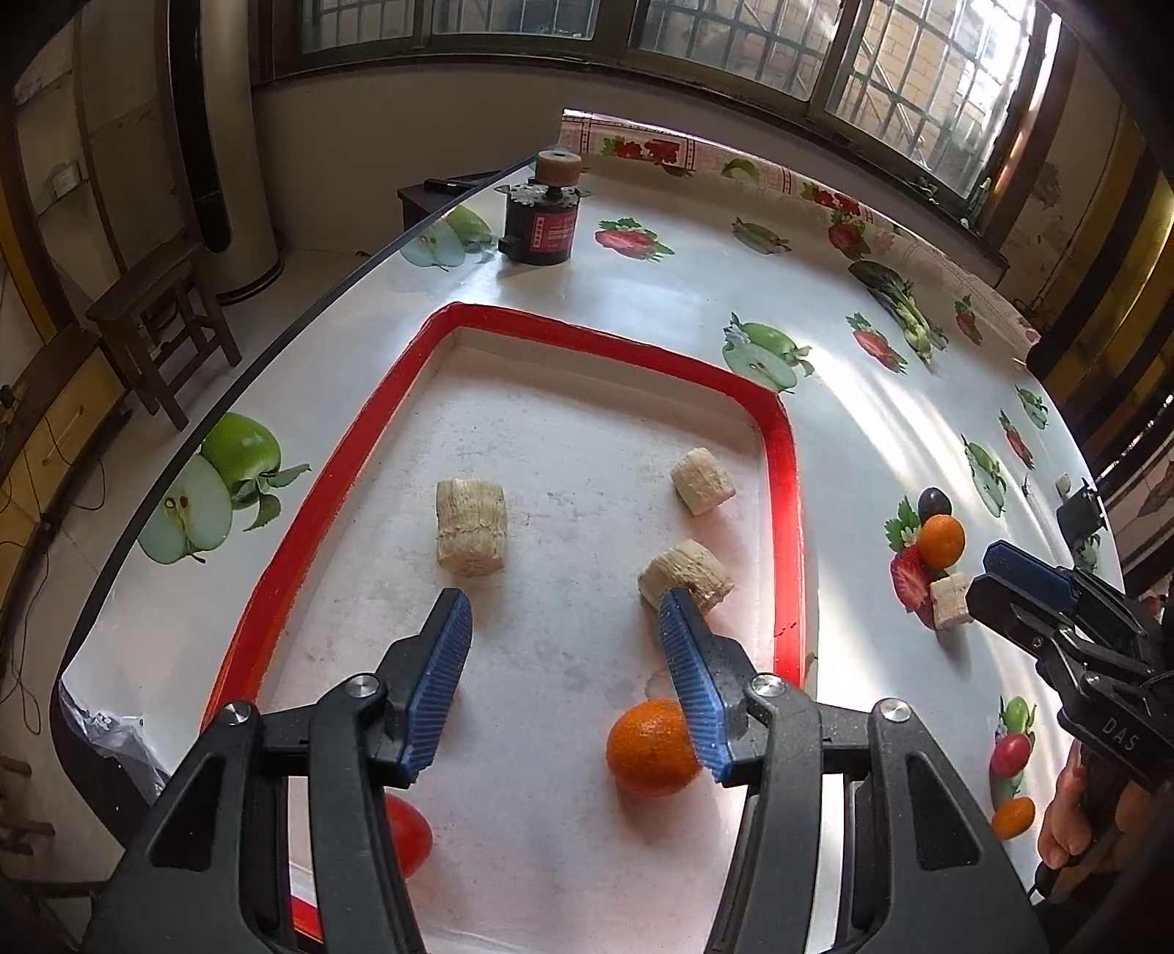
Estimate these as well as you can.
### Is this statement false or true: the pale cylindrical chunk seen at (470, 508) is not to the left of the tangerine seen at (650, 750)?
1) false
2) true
1)

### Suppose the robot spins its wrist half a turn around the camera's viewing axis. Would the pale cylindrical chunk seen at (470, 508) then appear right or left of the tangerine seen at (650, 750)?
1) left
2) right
2)

